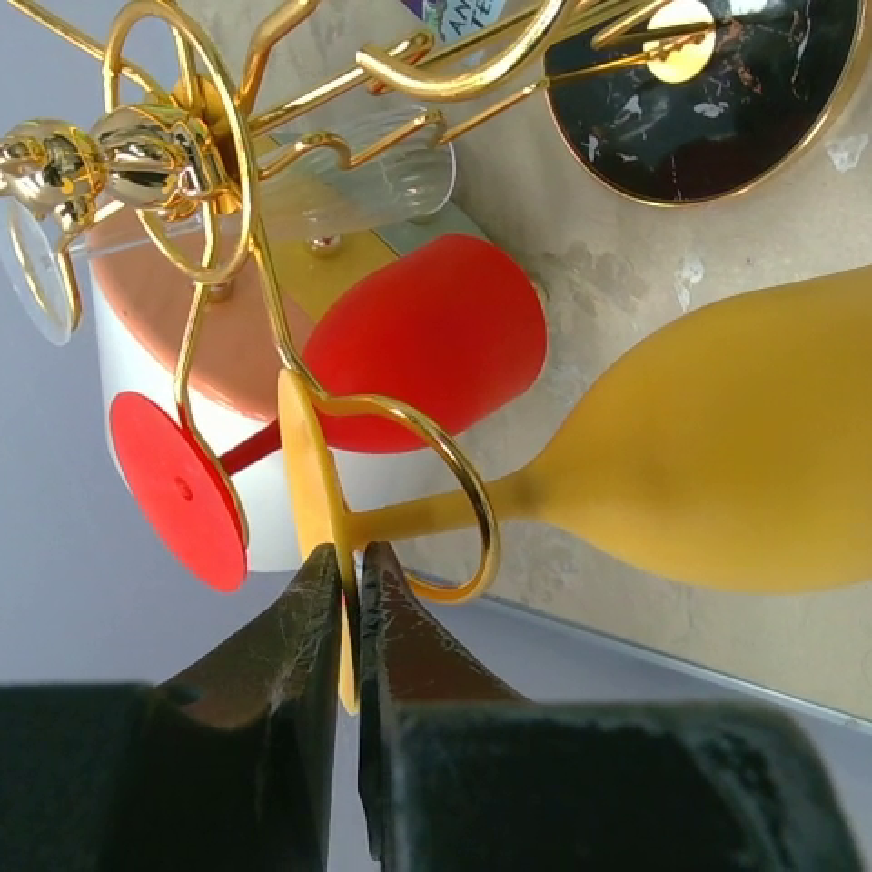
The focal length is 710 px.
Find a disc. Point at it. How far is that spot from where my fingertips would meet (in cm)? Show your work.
Where the fingertips would meet: at (355, 561), depth ≈ 14.8 cm
Disc: at (177, 482), depth ≈ 23.8 cm
Ahead = object depth − fingertip depth = 23.8 − 14.8 = 9.0 cm
Right of the fingertips ≈ -6.5 cm
Down from the fingertips ≈ -1.1 cm
Straight-line distance = √(ahead² + right² + down²) = √(9.0² + (-6.5)² + (-1.1)²) = 11.2 cm
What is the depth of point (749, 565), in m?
0.15
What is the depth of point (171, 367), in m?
0.34
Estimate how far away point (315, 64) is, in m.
0.53
